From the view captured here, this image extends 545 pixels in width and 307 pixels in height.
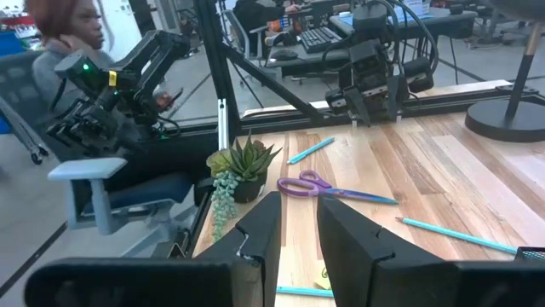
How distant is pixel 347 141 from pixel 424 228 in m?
0.281

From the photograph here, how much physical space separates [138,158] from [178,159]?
10.7 centimetres

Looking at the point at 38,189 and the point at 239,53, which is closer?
the point at 239,53

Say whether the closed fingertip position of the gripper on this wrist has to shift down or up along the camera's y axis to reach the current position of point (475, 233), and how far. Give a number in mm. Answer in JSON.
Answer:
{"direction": "down", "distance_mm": 89}

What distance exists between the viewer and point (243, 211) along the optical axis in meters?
0.481

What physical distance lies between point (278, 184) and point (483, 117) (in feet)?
1.516

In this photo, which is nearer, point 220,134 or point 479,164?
point 479,164

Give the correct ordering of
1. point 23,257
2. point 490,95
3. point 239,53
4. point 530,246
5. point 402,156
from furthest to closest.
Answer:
1. point 23,257
2. point 490,95
3. point 239,53
4. point 402,156
5. point 530,246

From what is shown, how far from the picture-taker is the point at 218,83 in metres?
0.674

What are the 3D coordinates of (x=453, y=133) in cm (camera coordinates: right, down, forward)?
(38.9, -4.6, 59.4)

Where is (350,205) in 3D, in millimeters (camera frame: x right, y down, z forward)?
(126, 83, 455)

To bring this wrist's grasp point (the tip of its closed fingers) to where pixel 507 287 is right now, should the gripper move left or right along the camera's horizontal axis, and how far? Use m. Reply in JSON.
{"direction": "right", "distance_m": 0.020}

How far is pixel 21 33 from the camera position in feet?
9.470

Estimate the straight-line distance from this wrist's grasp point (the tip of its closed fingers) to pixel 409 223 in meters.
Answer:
0.359

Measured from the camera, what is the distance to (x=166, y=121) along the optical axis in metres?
0.789

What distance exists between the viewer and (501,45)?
3.713 metres

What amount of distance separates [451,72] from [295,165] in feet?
10.971

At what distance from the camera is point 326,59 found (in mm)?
1089

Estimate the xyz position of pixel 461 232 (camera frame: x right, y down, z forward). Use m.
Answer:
(0.259, 0.107, 0.379)

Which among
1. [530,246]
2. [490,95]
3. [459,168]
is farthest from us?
[490,95]

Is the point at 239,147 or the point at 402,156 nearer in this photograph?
the point at 239,147

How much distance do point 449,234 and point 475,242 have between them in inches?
1.19

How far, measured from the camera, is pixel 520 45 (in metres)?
3.545

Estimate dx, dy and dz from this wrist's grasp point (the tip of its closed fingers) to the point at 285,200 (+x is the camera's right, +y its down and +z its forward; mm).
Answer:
(11, 63, 381)

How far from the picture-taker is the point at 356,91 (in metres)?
0.526

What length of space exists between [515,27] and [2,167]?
6.385 meters

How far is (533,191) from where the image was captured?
42.2cm
